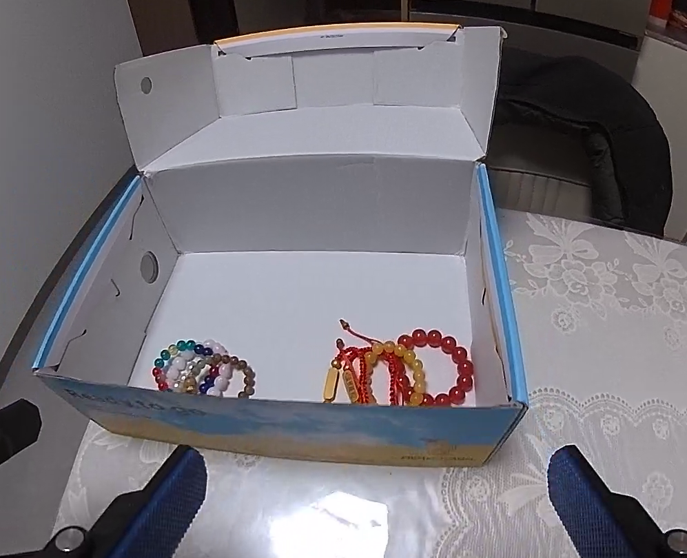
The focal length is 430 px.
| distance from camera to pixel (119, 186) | 202.0 centimetres. |
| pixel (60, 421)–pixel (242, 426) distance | 134.8 centimetres. |
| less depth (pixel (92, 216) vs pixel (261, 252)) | Pixel (261, 252). |
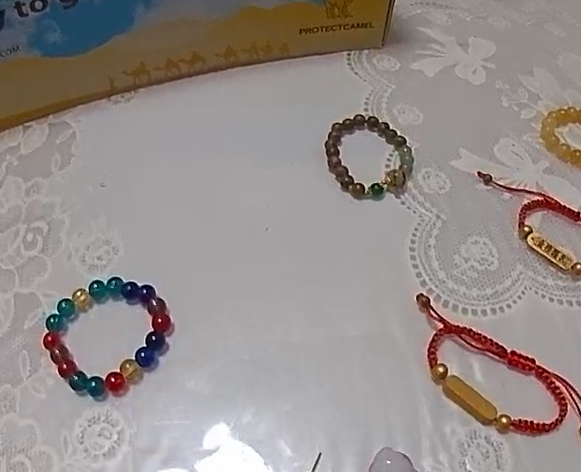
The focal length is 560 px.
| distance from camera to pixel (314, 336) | 26.3 centimetres. |
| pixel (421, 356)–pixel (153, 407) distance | 12.9 centimetres. |
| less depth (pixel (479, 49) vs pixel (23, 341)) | Pixel (23, 341). |
